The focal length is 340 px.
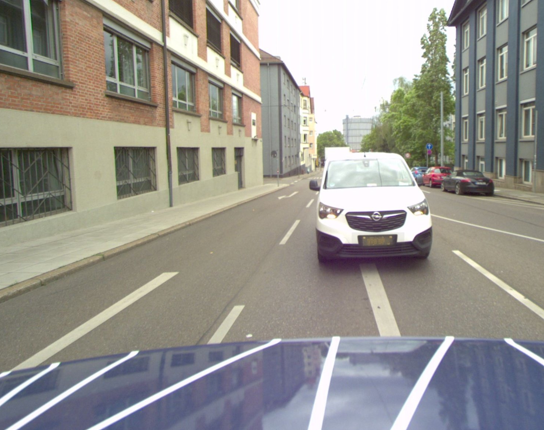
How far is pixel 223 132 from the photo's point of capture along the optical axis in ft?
64.0

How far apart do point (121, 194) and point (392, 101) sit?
55.9m

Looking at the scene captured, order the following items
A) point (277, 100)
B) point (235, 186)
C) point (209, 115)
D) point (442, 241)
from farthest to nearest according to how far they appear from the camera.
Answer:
point (277, 100)
point (235, 186)
point (209, 115)
point (442, 241)

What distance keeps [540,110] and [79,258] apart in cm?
1918

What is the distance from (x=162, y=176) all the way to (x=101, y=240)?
4.84m

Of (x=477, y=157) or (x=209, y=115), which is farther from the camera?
(x=477, y=157)

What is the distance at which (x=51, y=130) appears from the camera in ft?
28.1

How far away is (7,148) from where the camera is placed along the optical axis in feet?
25.0

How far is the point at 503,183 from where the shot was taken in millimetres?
18476

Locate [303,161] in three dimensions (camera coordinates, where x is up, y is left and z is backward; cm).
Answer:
(978, -599, -6107)

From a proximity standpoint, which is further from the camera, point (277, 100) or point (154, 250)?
point (277, 100)

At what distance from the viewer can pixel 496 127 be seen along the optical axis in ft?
63.1

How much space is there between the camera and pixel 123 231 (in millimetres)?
9977

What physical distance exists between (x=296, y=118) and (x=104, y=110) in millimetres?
44643

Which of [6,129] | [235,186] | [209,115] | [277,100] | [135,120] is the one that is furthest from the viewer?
[277,100]

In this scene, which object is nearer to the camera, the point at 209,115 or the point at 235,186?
the point at 209,115

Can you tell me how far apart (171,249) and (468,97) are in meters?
25.2

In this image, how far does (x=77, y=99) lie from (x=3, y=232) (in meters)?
3.50

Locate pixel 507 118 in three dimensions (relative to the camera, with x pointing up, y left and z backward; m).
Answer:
(5.93, -14.72, -18.13)

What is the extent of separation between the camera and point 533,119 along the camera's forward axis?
15339 millimetres

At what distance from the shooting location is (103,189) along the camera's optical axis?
10.3 metres

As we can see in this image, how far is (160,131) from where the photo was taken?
13.0 meters

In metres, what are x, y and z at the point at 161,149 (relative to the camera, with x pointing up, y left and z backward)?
(2.48, 3.91, -13.19)
